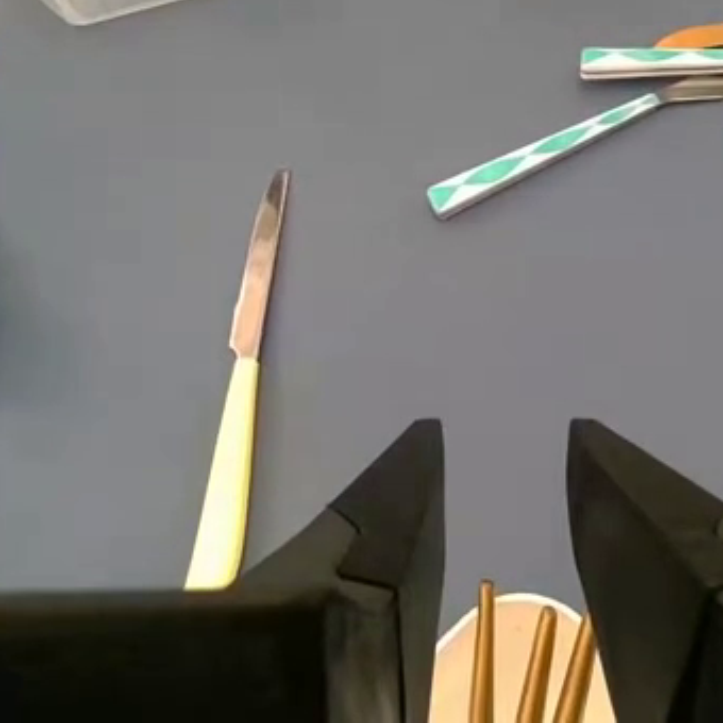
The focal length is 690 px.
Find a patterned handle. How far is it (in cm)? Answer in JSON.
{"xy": [479, 181], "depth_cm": 33.2}
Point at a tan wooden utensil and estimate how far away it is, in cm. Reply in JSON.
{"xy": [715, 35], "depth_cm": 34.1}
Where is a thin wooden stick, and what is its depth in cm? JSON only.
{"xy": [541, 658], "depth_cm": 19.6}
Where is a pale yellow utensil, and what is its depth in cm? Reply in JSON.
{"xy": [220, 543], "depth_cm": 29.1}
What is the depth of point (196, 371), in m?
0.334
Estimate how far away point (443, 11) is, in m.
0.382
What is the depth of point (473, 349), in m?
0.311
